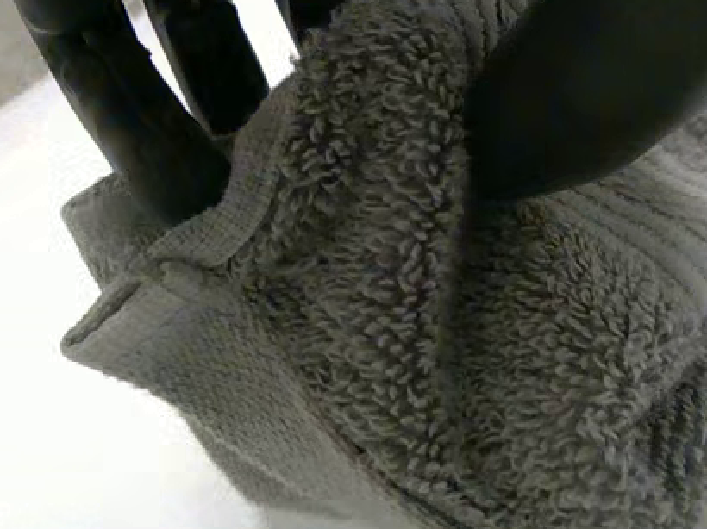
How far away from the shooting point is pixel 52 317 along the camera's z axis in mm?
373

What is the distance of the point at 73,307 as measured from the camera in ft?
1.220

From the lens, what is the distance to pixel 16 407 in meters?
0.331

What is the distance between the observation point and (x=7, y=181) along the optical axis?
51.0 centimetres
